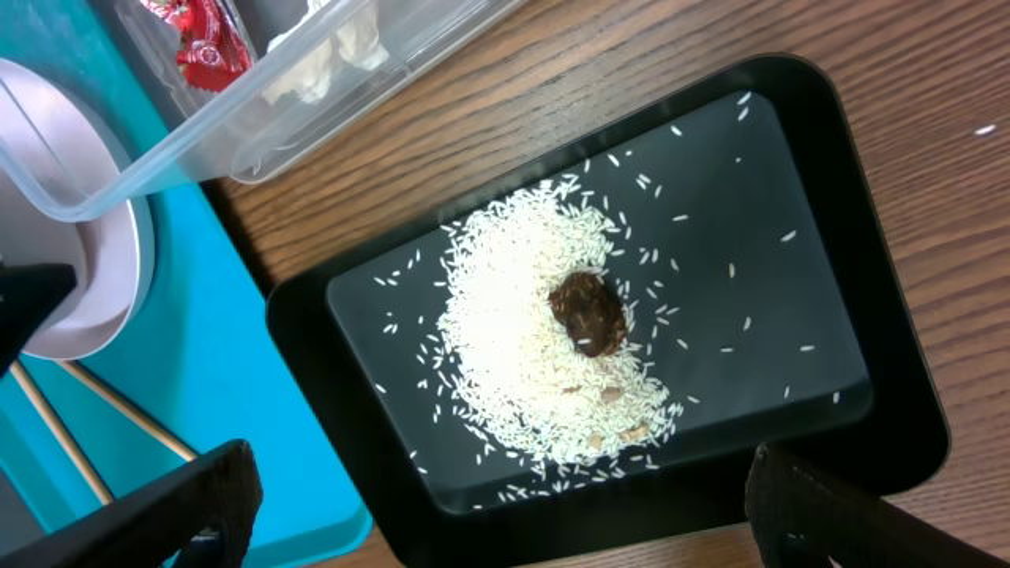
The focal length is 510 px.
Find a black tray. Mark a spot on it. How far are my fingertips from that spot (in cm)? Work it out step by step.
Where the fingertips would meet: pixel (499, 469), depth ~ 9.5 cm
Black tray: pixel (878, 447), depth ~ 23.1 cm
Forward = object depth - fingertip depth = 23.1 - 9.5 = 13.6 cm
Right of the fingertips ~ 17.2 cm
Down from the fingertips ~ 4.1 cm
Distance = sqrt(forward**2 + right**2 + down**2) = sqrt(13.6**2 + 17.2**2 + 4.1**2) = 22.3 cm
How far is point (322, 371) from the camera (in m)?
0.28
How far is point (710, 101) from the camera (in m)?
0.22
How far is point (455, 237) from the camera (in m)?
0.26
